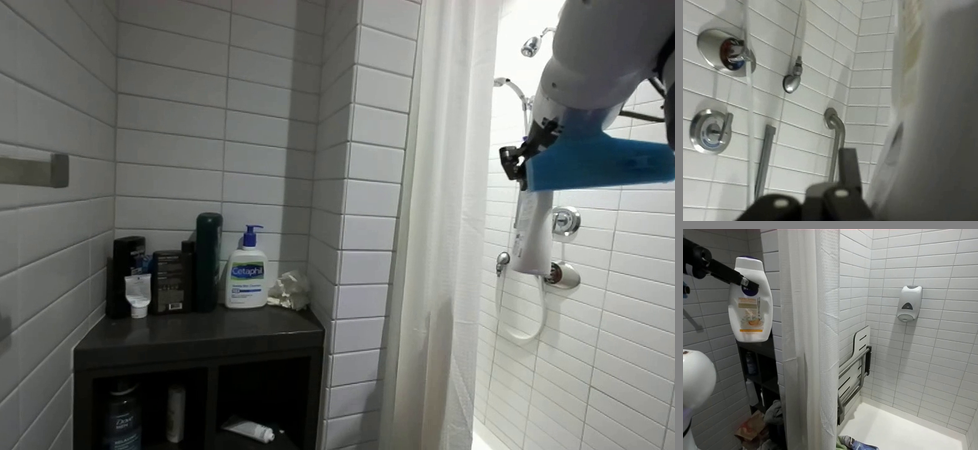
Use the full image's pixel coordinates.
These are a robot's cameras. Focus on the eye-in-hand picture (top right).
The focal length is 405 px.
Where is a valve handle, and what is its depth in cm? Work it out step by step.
Location: (710, 131)
Edge pixels: (708, 153), (712, 109)
Size in the image = √((712 - 708)² + (153 - 109)²) = 44 px
Actual size ≈ 12.1 cm
Depth = focal length · actual size / size in the image = 405 · 12.1 / 44 = 111.4 cm
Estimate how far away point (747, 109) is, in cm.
122.1
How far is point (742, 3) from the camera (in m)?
1.203
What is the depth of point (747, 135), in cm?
122.4
